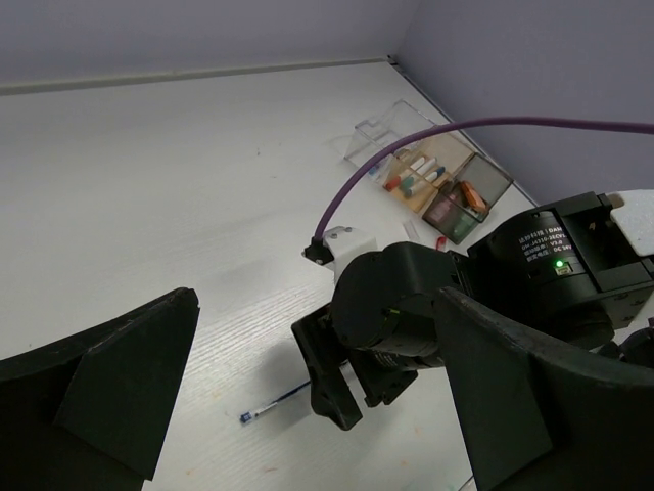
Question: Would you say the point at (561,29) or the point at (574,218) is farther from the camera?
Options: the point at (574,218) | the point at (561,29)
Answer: the point at (561,29)

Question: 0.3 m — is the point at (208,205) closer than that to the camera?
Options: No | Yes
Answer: No

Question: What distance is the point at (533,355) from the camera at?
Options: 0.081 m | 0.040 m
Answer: 0.081 m

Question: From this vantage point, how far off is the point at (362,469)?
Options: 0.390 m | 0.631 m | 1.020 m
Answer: 0.390 m

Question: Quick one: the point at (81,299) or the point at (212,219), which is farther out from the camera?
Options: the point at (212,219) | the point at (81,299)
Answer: the point at (212,219)

